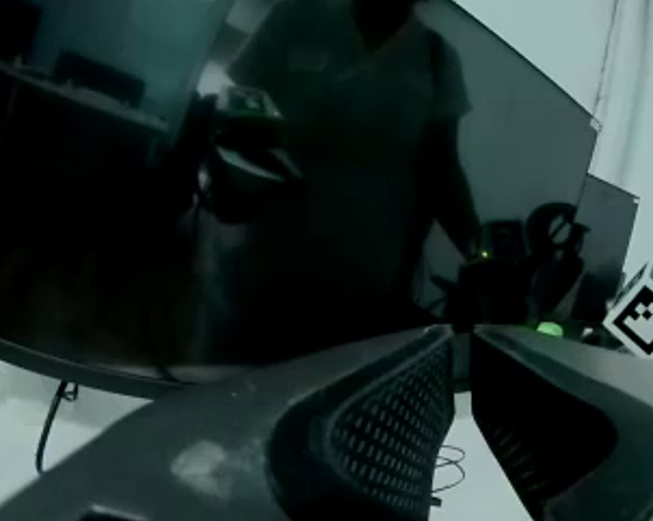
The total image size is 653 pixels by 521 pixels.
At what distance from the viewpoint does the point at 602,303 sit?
25.41 inches

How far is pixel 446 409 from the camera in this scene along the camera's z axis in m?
0.107

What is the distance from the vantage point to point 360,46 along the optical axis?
191 mm

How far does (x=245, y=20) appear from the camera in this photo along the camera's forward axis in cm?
17.1

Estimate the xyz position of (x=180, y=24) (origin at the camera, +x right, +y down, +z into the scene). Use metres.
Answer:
(-0.095, -0.126, 0.165)

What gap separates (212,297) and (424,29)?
24.0cm

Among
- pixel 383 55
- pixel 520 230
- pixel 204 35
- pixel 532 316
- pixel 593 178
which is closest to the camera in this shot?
pixel 204 35

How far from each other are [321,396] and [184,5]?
0.209 metres

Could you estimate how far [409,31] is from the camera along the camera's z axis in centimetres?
19.4

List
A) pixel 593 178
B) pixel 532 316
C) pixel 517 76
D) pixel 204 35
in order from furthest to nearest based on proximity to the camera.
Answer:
pixel 593 178
pixel 532 316
pixel 517 76
pixel 204 35

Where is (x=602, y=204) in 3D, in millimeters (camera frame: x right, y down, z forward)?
(597, -95, 545)

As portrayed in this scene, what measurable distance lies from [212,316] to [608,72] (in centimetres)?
123.8

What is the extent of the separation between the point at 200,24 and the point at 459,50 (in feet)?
0.619

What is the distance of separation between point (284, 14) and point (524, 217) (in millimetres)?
276

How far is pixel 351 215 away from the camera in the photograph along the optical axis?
233 millimetres

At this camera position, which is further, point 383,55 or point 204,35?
point 383,55

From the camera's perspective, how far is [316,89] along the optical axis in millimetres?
197

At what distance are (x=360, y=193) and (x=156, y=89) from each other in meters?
0.143

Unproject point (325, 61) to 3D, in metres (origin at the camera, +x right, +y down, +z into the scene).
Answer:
(-0.008, -0.125, 0.191)

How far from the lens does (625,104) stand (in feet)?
2.265

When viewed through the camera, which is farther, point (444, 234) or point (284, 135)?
point (444, 234)

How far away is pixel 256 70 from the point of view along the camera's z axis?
18.5 centimetres

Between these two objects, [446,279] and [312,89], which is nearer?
[312,89]
